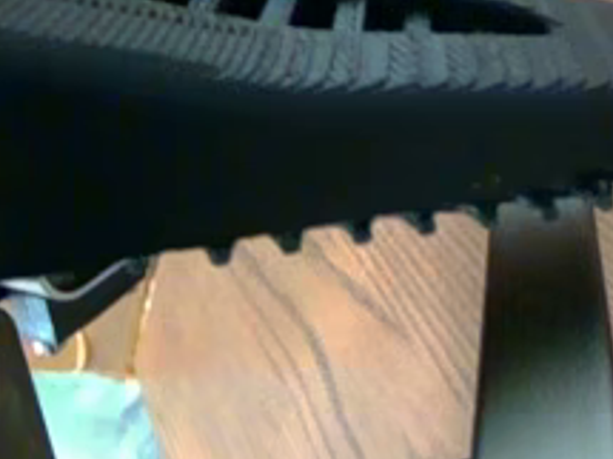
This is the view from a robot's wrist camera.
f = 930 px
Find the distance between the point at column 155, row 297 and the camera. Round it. 82 cm
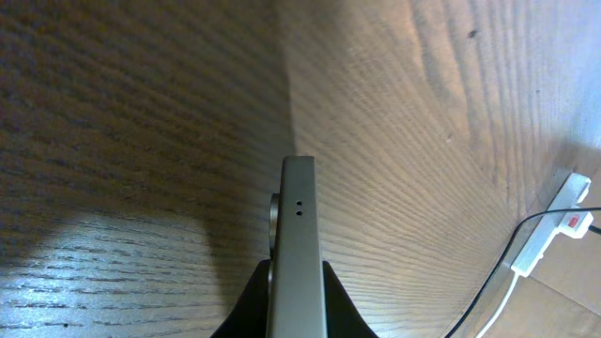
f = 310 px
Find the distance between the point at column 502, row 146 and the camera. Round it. 25 cm
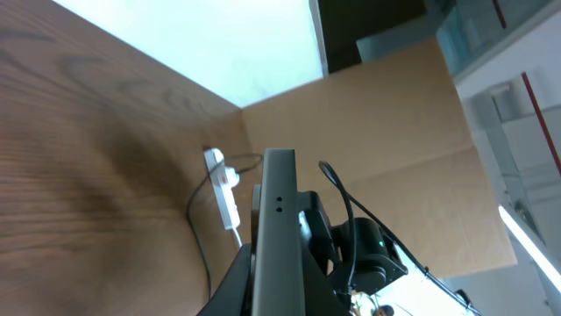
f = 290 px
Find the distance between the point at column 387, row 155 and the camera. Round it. 100 cm
